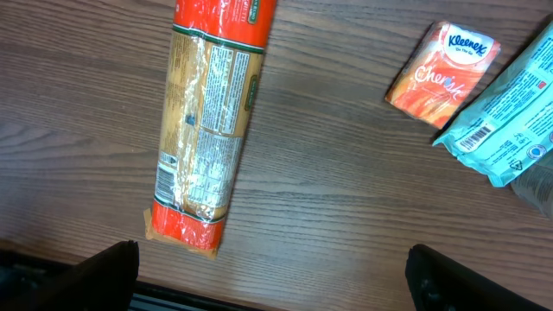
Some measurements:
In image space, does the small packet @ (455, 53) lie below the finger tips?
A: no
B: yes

A

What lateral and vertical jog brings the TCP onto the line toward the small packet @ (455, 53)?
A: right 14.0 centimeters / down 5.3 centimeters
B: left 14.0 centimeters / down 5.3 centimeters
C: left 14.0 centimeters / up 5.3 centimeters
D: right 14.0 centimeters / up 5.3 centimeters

D

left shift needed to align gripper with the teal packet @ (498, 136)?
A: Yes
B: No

B

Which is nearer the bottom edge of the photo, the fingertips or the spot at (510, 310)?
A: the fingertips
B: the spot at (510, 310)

B

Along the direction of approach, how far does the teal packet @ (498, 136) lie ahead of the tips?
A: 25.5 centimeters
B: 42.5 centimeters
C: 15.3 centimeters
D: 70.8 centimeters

C

